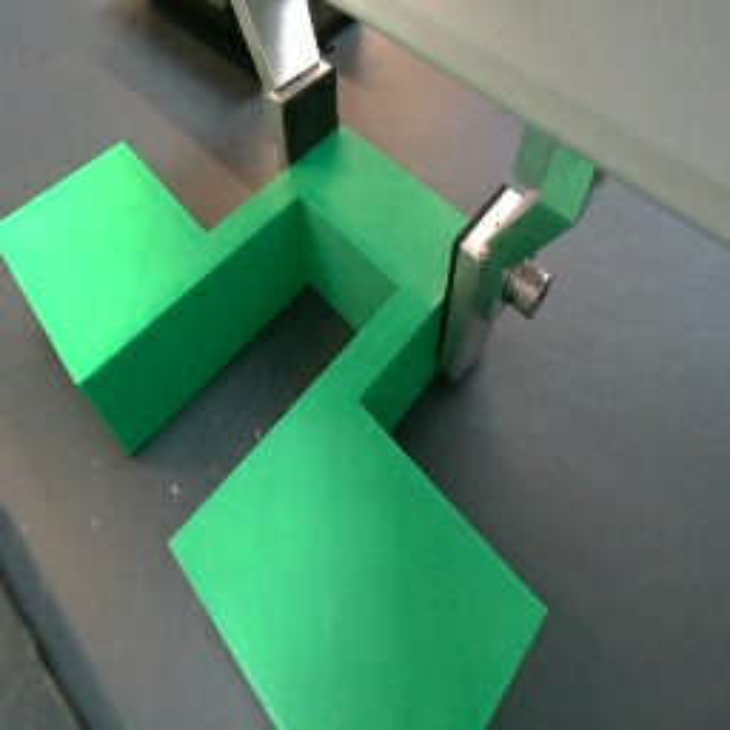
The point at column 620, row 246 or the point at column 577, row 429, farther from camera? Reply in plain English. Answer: Out of the point at column 620, row 246 and the point at column 577, row 429, the one further from the camera is the point at column 620, row 246.
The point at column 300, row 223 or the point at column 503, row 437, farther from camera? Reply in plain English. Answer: Out of the point at column 300, row 223 and the point at column 503, row 437, the one further from the camera is the point at column 300, row 223.
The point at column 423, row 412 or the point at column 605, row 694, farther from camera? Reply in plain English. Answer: Out of the point at column 423, row 412 and the point at column 605, row 694, the one further from the camera is the point at column 423, row 412.
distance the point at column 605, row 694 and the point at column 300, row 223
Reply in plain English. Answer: The point at column 300, row 223 lies at a distance from the point at column 605, row 694 of about 13.6 cm.
